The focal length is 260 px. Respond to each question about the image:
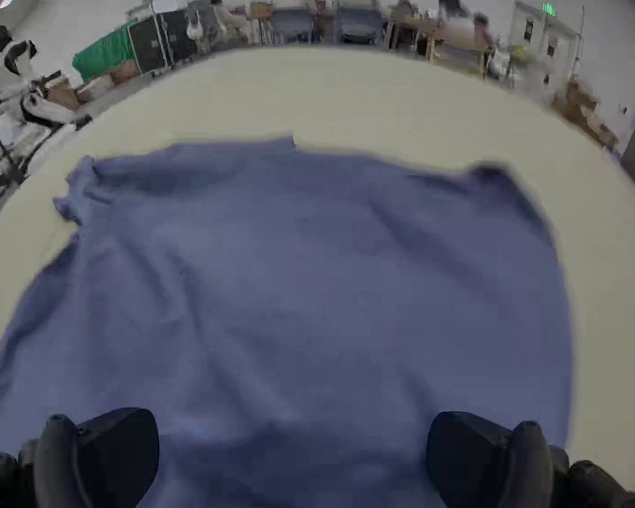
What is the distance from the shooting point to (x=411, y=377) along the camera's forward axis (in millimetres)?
129

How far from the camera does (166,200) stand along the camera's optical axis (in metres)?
0.179

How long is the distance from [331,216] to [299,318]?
0.084 metres

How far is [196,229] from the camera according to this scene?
192 millimetres

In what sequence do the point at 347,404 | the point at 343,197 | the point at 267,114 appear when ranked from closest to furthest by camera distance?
the point at 347,404 < the point at 343,197 < the point at 267,114

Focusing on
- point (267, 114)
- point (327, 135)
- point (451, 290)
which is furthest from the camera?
point (267, 114)

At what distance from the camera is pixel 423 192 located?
220 mm

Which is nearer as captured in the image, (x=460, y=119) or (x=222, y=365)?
(x=222, y=365)

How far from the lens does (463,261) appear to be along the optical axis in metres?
0.175

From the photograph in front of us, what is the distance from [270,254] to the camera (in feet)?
0.573

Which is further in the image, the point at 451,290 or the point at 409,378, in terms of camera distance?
the point at 451,290

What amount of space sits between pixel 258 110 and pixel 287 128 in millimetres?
82

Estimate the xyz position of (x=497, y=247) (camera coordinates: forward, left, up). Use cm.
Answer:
(17.8, -14.6, 1.0)

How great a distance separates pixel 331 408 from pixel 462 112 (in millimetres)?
470

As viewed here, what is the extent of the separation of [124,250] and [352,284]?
0.197 meters

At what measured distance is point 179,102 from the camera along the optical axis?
37.9cm

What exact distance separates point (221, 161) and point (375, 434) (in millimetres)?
224

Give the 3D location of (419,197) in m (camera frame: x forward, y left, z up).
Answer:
(0.215, -0.090, 0.052)

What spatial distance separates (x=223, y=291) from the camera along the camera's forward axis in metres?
0.160

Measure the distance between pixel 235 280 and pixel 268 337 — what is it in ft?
0.150

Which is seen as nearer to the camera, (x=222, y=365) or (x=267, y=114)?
(x=222, y=365)

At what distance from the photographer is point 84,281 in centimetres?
17.3

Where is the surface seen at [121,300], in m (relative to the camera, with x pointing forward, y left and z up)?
(0.162, 0.155, -0.032)
